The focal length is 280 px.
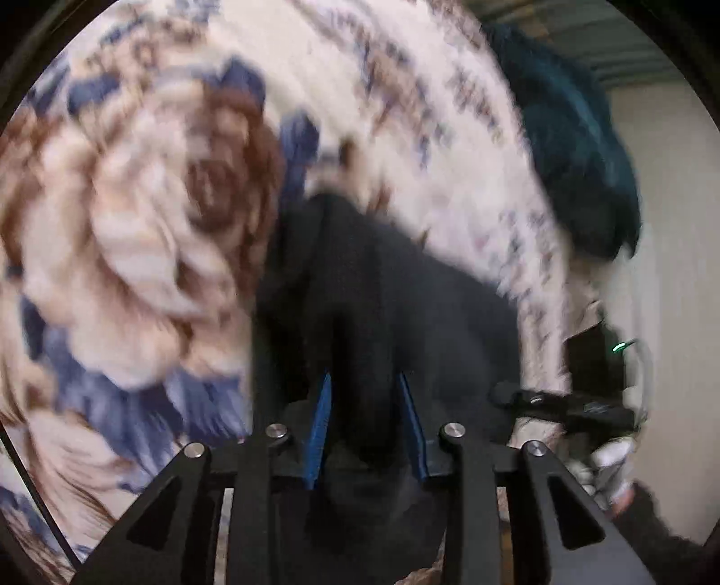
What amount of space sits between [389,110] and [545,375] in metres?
0.593

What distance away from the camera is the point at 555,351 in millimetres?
576

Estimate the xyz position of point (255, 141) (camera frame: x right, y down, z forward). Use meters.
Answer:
(-0.068, -0.104, 0.142)

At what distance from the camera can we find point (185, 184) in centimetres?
11.5

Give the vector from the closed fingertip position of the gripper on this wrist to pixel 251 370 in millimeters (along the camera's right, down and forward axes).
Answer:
(-61, 0, 8)

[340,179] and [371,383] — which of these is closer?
[371,383]

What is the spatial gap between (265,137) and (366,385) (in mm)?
162

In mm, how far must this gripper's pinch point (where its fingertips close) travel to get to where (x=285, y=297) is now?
58

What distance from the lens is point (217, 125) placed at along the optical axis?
0.408ft

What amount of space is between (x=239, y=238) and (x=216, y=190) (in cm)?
3.2

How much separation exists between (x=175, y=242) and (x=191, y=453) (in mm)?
101

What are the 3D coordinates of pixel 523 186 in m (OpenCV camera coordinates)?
(0.338, -0.252, 0.474)

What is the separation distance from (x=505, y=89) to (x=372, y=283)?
847 mm

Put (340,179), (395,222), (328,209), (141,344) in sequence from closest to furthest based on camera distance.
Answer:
1. (141,344)
2. (328,209)
3. (340,179)
4. (395,222)

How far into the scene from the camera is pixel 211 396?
0.122 metres

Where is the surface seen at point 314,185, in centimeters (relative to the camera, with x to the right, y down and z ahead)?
(-3.4, -8.2, 17.3)

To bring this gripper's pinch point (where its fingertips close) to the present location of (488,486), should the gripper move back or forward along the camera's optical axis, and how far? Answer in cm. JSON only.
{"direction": "back", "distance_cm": 7.7}

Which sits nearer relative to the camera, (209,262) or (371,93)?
(209,262)

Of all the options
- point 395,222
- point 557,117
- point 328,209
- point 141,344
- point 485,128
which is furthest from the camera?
point 557,117

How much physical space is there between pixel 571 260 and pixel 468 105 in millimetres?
775

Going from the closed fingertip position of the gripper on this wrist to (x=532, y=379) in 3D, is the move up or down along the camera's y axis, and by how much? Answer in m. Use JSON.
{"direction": "down", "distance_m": 0.107}

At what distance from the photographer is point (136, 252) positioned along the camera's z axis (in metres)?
0.099

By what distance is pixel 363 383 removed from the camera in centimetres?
12.4

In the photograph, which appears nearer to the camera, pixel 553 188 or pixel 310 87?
pixel 310 87

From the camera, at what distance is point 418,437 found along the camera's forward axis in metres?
0.079

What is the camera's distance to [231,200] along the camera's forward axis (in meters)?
0.133

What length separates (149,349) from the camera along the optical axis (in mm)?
102
